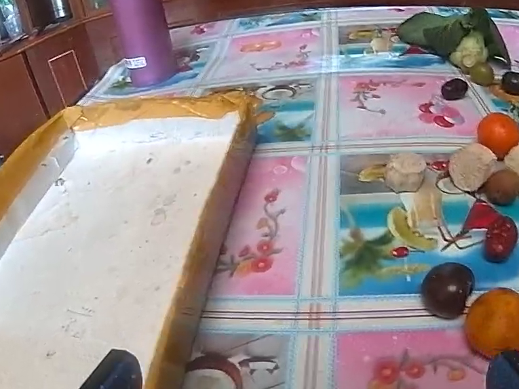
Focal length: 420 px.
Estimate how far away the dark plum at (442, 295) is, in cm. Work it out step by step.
Real span ≈ 2.8 cm
Opposite edges: (434, 316), (457, 263)
Apparent span = √((457 - 434)² + (316 - 263)²) = 58 px
Depth = focal length · real span / apparent span = 420 · 2.8 / 58 = 20.3 cm
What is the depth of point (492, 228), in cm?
21.7
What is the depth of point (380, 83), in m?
0.39
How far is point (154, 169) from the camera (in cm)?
30.9
